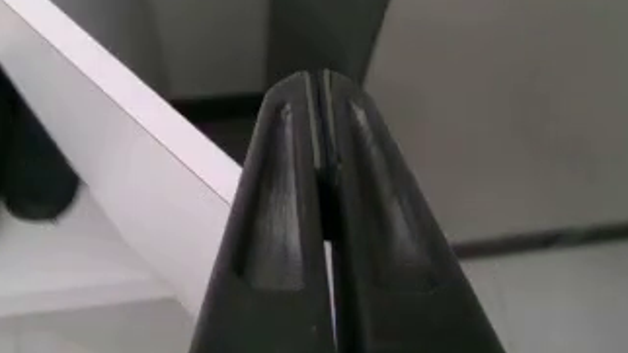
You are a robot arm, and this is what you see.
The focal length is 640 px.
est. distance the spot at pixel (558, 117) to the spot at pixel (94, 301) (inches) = 29.3
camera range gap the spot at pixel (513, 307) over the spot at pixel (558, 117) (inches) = 21.9
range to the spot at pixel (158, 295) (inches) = 39.0
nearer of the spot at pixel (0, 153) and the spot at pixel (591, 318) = spot at pixel (0, 153)
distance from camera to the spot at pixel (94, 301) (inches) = 38.6
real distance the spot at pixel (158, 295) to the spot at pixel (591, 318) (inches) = 27.4
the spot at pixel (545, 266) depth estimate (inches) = 43.0
